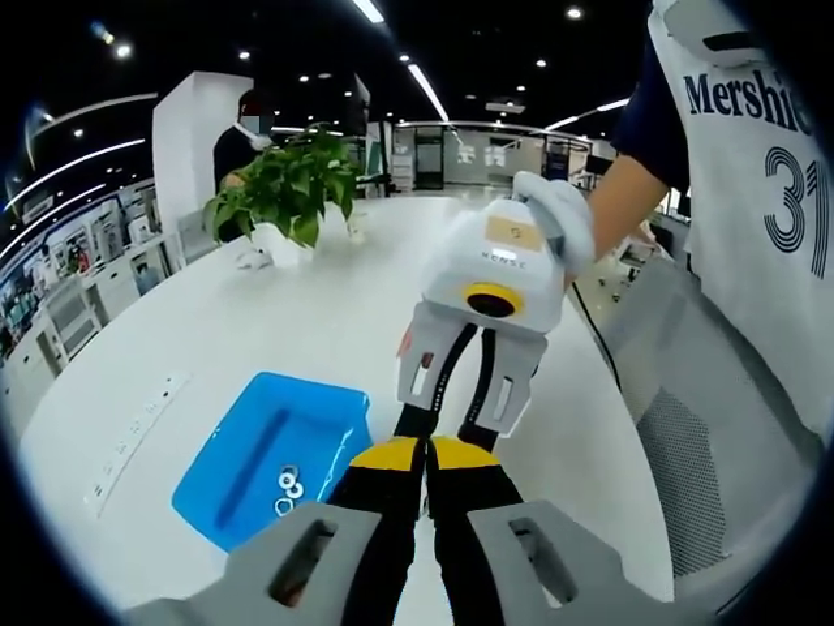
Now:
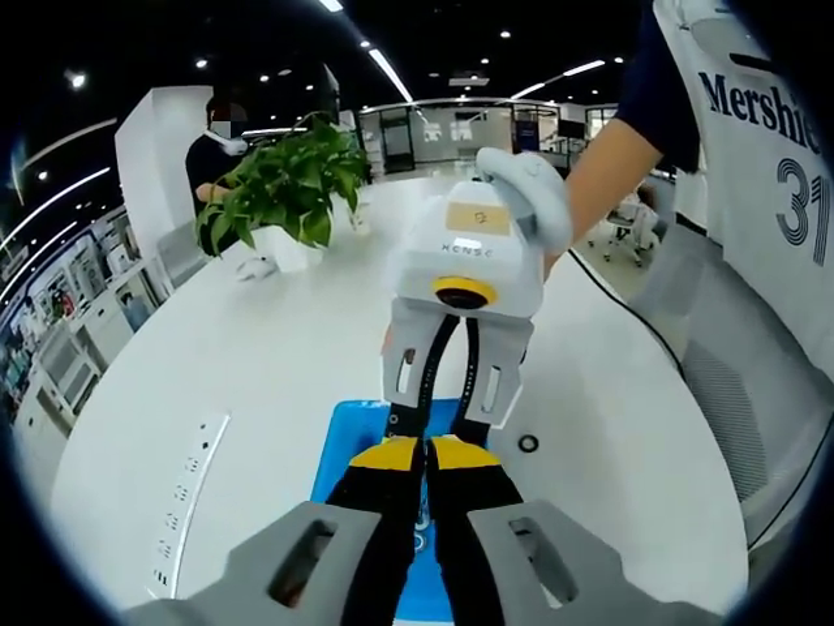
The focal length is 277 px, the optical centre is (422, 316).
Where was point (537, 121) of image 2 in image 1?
[568, 155]
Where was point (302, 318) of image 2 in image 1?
[276, 308]
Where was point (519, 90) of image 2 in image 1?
[553, 122]
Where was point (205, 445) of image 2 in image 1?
[165, 394]
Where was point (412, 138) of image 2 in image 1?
[444, 158]
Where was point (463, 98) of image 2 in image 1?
[498, 124]
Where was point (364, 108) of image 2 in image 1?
[400, 122]
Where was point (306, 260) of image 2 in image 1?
[298, 258]
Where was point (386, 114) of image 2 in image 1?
[421, 130]
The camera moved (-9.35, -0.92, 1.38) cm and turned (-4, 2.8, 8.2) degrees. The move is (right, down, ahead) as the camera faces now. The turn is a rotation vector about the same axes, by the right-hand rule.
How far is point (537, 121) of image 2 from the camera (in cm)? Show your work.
Match in image 1: (568, 155)
Lens distortion: too large to triangulate
Estimated depth ≈ 479.9 cm
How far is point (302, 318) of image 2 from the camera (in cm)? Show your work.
Match in image 1: (276, 308)
Lens distortion: too large to triangulate
Estimated depth ≈ 42.9 cm
